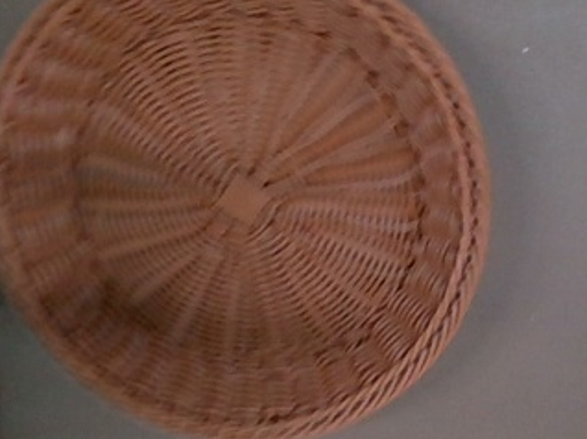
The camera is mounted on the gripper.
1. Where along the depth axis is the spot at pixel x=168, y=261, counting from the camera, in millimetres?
475mm.
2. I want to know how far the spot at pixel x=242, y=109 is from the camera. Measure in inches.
17.6in.
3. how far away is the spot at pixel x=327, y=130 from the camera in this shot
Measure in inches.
17.4in.
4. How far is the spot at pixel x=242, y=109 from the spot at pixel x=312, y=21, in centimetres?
6.7cm.
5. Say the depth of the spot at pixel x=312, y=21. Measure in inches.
16.7in.
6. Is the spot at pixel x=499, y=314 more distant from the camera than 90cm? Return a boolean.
False
